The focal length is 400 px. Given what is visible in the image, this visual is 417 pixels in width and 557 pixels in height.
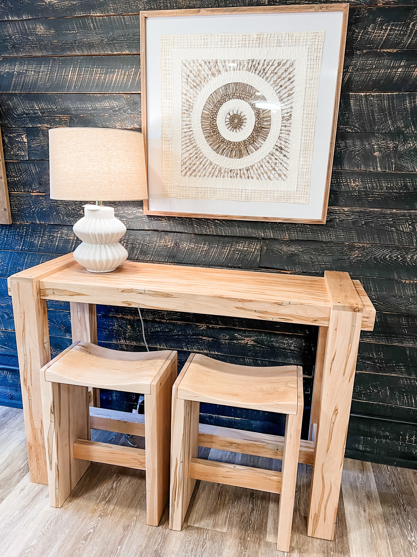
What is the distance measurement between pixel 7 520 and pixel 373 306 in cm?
162

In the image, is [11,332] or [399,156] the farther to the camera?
[11,332]

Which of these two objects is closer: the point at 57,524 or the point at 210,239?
the point at 57,524

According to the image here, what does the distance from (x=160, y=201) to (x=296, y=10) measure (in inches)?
36.5

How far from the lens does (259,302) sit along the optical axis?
141cm

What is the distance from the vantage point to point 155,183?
1850 millimetres

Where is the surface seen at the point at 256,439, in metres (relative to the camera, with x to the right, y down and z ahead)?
(0.21, 0.70, 1.76)

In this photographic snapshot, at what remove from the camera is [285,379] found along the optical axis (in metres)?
1.51

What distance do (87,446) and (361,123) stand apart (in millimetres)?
1716

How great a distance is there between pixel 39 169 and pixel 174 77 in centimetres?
80

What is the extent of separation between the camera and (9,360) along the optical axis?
88.5 inches

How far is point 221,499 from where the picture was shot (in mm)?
1684

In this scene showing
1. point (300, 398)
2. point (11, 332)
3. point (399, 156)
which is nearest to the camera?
point (300, 398)

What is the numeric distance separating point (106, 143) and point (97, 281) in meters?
0.51

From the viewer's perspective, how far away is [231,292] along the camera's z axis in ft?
4.78

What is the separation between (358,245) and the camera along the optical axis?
175 cm

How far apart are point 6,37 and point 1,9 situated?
0.11 meters

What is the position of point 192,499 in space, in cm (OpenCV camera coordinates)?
(-7, 92, 168)

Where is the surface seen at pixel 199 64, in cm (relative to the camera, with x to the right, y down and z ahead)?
(-4, -89, 168)

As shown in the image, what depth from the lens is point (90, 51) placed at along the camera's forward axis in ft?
5.84

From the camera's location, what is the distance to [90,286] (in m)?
1.51

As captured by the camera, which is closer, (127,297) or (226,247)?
(127,297)

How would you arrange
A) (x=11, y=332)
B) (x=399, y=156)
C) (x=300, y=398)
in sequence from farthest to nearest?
(x=11, y=332) → (x=399, y=156) → (x=300, y=398)
